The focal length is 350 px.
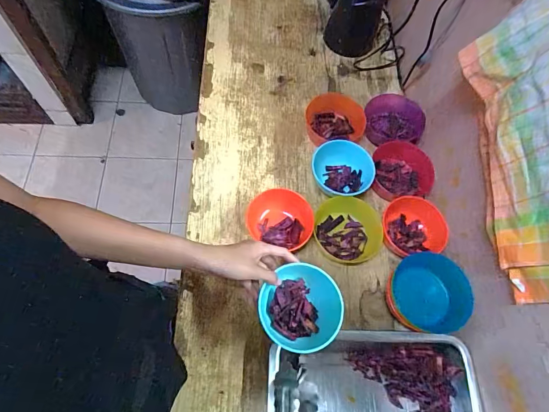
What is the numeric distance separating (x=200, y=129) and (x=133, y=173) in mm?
873

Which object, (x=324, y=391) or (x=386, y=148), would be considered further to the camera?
(x=386, y=148)

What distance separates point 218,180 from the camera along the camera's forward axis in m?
0.650

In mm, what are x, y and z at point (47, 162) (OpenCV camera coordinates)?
(-909, -174, 1384)

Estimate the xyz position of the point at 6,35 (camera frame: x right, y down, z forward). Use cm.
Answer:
(-80.5, -51.4, 103.9)

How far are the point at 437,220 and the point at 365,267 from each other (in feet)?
0.486

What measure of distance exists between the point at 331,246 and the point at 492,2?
17.50 inches

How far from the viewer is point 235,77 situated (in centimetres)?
74.0

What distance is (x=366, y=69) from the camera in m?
0.782

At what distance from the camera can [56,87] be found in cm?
125.2

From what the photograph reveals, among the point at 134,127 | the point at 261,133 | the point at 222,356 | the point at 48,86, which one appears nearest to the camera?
the point at 222,356

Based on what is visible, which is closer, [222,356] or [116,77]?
[222,356]

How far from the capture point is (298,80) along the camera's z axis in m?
0.756

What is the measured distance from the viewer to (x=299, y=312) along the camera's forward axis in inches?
19.41

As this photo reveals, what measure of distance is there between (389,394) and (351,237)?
24.8 cm

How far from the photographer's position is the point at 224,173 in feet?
2.158

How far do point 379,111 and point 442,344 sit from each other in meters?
0.447

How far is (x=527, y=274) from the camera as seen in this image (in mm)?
408

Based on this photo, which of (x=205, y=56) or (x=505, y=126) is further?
(x=205, y=56)

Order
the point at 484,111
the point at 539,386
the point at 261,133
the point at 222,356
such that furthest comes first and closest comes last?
1. the point at 261,133
2. the point at 222,356
3. the point at 484,111
4. the point at 539,386

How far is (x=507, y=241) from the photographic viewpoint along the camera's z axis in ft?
1.413

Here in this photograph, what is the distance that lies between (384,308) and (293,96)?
1.460 ft

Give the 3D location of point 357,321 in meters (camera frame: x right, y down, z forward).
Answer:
(0.132, 0.184, 0.567)
